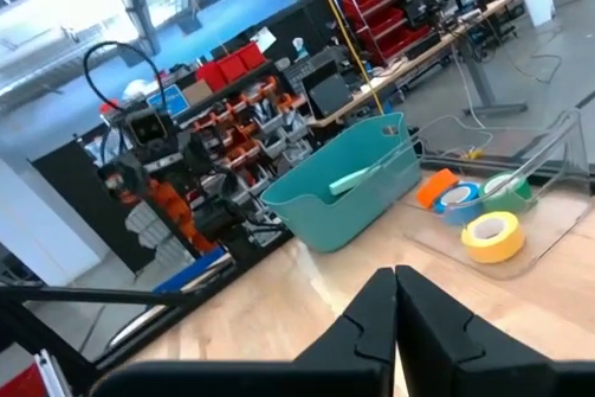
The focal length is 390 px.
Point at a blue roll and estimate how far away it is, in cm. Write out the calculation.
Pixel: (457, 215)
Endpoints: (441, 214), (480, 195)
Apparent size = sqrt((480 - 441)^2 + (214 - 195)^2) = 43 px
Physical size: about 5.7 cm
Depth = focal length * physical size / apparent size = 390 * 5.7 / 43 = 51.7 cm
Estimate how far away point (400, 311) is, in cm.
8.5
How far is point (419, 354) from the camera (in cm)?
7.8
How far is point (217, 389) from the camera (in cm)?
3.5
